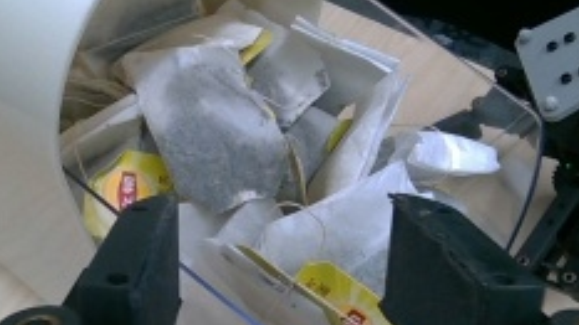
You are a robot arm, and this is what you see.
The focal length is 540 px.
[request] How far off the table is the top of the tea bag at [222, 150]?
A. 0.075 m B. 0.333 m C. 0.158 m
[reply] C
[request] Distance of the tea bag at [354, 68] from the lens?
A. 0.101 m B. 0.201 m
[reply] B
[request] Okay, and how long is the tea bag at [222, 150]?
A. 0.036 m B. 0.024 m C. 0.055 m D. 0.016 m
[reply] C
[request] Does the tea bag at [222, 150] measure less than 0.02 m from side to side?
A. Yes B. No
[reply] B
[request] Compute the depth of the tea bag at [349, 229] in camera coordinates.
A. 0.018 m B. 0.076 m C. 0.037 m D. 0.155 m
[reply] D
